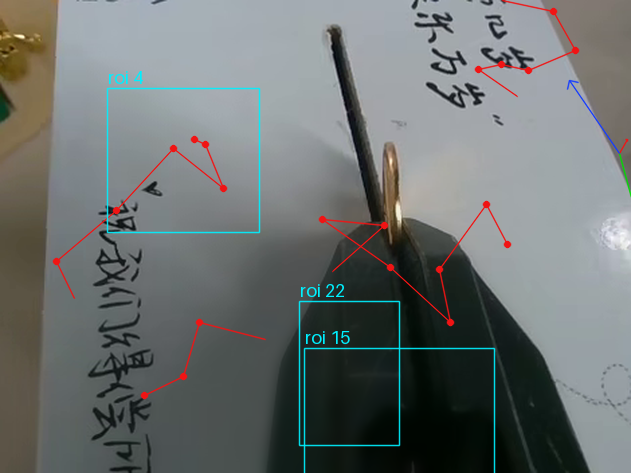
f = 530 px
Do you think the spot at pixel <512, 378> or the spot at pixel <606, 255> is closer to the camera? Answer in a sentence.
The spot at pixel <512, 378> is closer.

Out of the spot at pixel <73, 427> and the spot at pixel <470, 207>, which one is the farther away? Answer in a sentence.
The spot at pixel <470, 207> is further.

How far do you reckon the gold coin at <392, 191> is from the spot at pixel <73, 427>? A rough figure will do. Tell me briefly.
Somewhere around 7cm.

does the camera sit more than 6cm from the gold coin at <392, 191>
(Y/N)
Y

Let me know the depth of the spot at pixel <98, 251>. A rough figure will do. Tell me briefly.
Looks like 10cm.

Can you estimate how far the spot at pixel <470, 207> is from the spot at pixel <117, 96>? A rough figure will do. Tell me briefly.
Around 8cm, point to point.

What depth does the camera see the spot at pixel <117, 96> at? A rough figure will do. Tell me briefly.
Depth: 11cm.

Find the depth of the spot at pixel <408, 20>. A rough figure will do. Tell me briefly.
Roughly 13cm.

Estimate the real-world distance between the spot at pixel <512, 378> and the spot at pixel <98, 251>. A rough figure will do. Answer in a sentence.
My estimate is 7cm.

